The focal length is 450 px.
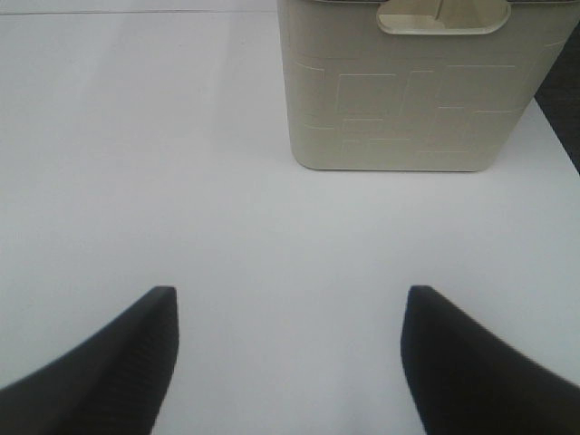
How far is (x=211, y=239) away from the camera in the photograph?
0.423 m

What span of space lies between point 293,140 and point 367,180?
88 mm

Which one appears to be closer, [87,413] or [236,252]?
[87,413]

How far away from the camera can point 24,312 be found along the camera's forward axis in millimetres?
372

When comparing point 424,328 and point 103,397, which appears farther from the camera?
point 424,328

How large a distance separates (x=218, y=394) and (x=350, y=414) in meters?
0.099

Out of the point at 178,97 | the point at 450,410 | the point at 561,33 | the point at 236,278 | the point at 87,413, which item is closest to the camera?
the point at 87,413

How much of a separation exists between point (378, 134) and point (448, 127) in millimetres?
61

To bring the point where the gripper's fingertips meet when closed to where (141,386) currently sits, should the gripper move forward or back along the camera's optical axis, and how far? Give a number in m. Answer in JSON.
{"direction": "back", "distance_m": 0.026}

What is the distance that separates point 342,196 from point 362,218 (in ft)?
0.109

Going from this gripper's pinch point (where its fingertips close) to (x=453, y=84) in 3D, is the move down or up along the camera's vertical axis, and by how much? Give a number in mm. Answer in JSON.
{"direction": "up", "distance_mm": 126}

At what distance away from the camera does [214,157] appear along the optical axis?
48.7 cm

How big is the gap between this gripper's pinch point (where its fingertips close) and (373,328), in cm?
27.3

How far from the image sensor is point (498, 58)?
34.6cm

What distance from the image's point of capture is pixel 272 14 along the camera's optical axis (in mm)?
673

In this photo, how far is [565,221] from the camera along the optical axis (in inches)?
17.20

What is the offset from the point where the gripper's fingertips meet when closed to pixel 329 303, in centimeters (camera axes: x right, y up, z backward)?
(3.3, -5.5, -26.8)

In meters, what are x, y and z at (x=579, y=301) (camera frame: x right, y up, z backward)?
(0.239, -0.082, -0.378)

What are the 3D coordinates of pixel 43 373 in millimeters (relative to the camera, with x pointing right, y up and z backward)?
(-40, -28, -75)

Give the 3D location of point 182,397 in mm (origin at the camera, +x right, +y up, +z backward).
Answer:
(-80, -146, -342)

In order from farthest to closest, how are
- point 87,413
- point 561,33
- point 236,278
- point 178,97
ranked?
1. point 178,97
2. point 236,278
3. point 561,33
4. point 87,413

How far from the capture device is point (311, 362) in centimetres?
35.9

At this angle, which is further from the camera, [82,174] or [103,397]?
[82,174]

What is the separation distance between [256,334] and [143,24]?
1.597 ft

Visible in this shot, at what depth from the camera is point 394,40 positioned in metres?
0.335

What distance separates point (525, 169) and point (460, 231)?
0.117 m

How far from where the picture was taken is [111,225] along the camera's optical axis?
0.427 metres
